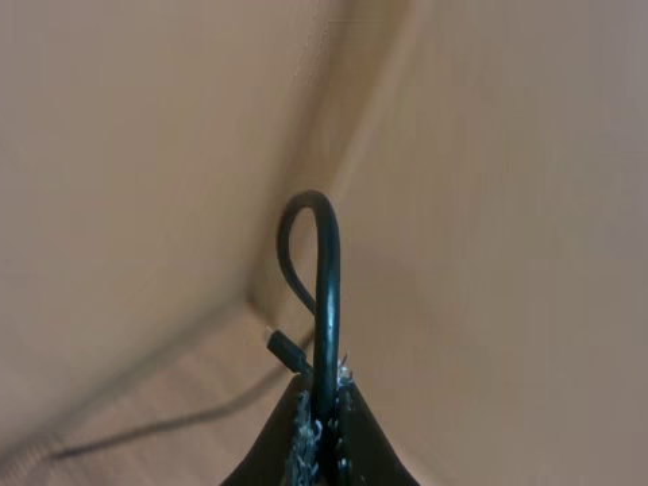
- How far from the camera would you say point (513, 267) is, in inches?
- approx. 14.4 in
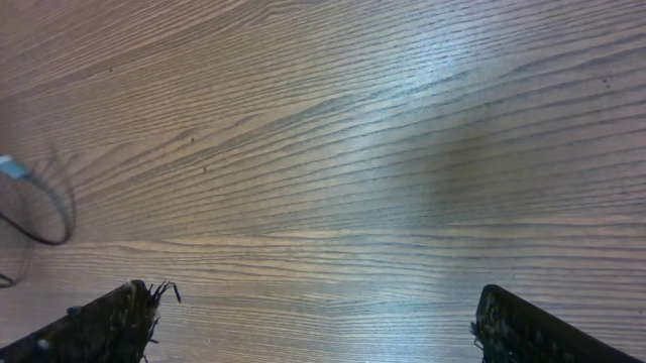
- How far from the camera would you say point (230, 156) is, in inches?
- approx. 13.1 in
